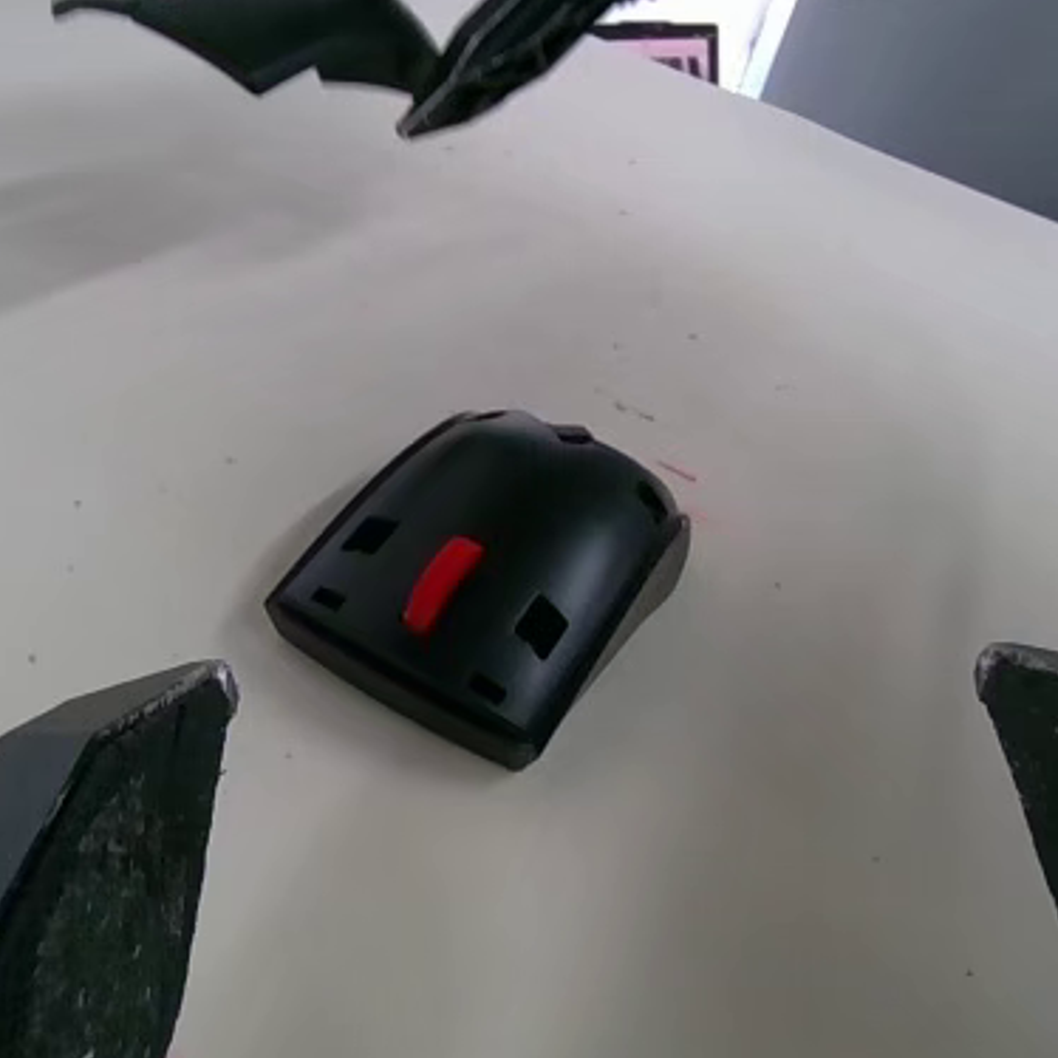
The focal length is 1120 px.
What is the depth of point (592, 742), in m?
0.207
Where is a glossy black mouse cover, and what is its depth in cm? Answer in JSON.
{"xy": [507, 553], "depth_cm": 19.9}
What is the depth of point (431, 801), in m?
0.185
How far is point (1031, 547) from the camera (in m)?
0.313
